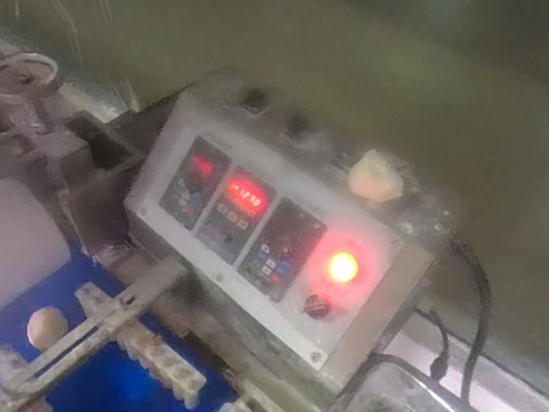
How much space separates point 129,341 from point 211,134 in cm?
26.0

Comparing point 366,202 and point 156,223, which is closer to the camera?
point 366,202

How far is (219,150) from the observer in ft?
1.802

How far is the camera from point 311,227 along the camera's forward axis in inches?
19.02

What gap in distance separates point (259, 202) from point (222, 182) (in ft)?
0.177

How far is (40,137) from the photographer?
0.549 meters

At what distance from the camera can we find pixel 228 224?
0.522m

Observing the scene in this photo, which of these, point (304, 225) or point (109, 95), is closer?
point (304, 225)

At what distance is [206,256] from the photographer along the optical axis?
53.1 cm

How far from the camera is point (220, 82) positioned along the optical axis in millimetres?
586

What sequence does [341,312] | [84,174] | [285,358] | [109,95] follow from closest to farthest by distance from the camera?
1. [341,312]
2. [285,358]
3. [84,174]
4. [109,95]

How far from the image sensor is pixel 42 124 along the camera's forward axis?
545mm

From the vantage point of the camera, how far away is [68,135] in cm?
55.1

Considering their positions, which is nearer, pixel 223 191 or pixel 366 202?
pixel 366 202

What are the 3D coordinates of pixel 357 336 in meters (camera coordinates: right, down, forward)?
(0.085, 0.133, 0.467)

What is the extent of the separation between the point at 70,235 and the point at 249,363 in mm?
305

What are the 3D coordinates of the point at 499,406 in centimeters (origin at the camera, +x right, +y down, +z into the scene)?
(49.7, 44.3, 101.4)

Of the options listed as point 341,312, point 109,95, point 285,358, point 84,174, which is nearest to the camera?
point 341,312

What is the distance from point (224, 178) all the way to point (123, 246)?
23.0 centimetres

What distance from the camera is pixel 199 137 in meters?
0.560

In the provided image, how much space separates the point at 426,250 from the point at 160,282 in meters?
0.306

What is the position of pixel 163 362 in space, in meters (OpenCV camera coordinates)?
(-0.126, 0.177, 0.518)

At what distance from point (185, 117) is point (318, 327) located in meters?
0.298
